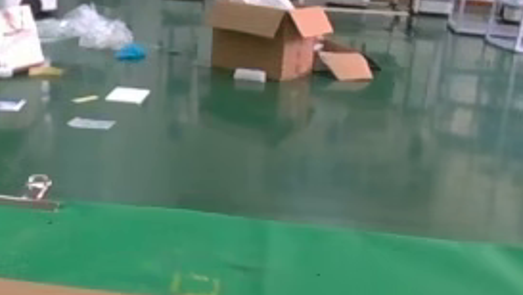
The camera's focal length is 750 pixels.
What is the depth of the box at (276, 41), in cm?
416.2
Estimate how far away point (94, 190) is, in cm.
276.0
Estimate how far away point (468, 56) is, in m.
4.855
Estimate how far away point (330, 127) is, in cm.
354.0
